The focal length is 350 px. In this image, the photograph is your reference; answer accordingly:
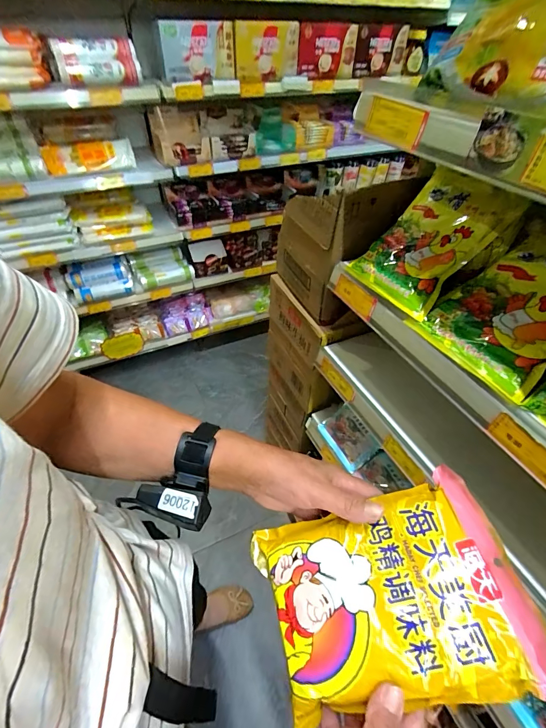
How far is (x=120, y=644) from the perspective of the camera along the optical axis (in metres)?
0.235

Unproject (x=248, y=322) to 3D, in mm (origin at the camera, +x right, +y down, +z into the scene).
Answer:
(-133, -223, 1872)

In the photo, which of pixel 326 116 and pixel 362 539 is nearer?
pixel 362 539

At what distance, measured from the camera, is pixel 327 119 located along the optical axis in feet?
4.890

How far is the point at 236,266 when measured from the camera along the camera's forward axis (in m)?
1.705

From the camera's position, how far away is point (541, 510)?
0.498 meters

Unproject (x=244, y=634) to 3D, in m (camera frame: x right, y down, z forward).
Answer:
(-0.088, 0.830, 1.077)

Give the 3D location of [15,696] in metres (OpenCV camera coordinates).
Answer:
(-0.115, 0.148, 0.157)

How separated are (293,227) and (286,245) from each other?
0.255 ft

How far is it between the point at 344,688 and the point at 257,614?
994 millimetres

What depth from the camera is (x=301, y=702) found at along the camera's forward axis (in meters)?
0.289

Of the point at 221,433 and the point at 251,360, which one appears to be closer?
the point at 221,433

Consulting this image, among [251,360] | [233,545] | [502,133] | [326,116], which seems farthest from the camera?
[251,360]

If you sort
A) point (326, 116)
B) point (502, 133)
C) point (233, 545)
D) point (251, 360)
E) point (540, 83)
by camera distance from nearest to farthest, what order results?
1. point (540, 83)
2. point (502, 133)
3. point (233, 545)
4. point (326, 116)
5. point (251, 360)

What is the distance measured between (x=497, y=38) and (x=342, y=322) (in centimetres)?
48.9

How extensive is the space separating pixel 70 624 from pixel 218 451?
177 millimetres

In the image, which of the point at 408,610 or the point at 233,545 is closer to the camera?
the point at 408,610

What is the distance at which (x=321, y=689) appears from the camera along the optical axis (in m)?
0.282

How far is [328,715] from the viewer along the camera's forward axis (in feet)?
0.995

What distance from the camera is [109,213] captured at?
1.449 meters

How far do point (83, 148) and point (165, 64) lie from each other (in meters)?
0.418

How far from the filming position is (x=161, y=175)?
136.8cm

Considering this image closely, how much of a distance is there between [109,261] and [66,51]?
2.257 feet
